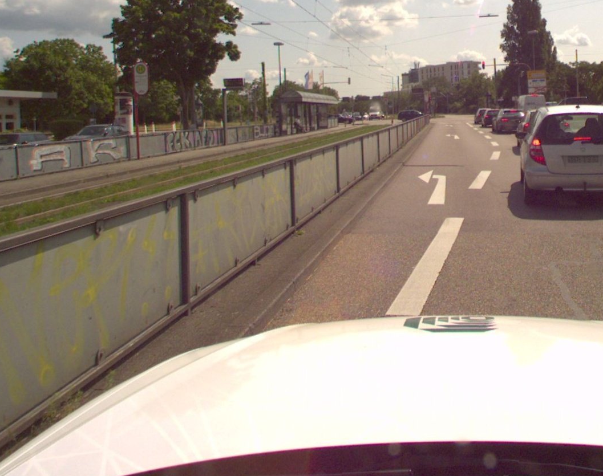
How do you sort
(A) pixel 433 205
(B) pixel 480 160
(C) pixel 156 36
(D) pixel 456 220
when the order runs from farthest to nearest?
(C) pixel 156 36 > (B) pixel 480 160 > (A) pixel 433 205 > (D) pixel 456 220

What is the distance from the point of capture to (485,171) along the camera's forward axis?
41.8ft

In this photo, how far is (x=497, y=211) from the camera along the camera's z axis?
780cm

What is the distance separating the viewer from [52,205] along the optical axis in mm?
12820

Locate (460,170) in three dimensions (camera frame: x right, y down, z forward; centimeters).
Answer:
(391, -155, 1332)

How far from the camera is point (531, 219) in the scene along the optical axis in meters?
7.20

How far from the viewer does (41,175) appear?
17600 mm

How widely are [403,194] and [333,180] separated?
1688mm

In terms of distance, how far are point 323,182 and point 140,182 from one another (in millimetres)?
8366

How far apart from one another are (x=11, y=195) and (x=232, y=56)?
110ft

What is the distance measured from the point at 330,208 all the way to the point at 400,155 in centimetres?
917

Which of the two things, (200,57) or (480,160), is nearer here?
(480,160)

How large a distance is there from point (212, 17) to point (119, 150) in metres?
26.5

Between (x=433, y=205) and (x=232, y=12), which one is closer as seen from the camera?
(x=433, y=205)

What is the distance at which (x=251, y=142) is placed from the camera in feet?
105

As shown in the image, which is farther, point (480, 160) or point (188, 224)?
point (480, 160)

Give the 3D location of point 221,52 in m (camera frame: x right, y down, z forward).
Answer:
(-6.81, -15.81, 49.18)

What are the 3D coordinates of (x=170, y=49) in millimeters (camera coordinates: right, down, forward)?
(-9684, -14147, 43792)

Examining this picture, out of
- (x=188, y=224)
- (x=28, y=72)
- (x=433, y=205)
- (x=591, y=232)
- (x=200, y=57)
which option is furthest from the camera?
(x=28, y=72)

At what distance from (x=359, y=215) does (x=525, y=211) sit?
2.42 m

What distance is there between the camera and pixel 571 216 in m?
7.29

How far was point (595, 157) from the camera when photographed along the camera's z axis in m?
7.31

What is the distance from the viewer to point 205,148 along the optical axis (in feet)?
92.2
